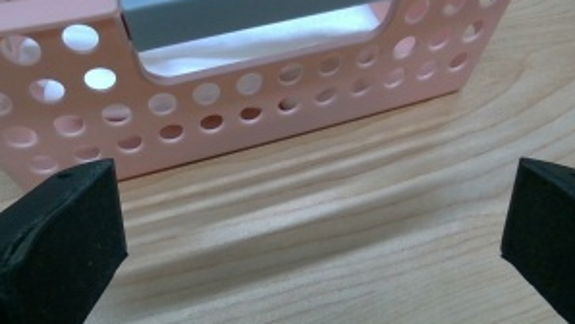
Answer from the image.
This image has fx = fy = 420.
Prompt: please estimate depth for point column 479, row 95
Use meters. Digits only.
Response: 0.196

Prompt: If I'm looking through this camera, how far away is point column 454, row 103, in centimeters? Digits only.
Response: 19.3

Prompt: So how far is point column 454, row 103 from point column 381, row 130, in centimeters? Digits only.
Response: 4.0

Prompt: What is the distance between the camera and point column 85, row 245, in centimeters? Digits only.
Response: 7.6

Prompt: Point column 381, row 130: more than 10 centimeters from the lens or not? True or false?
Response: True

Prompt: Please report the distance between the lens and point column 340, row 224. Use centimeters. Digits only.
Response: 15.5

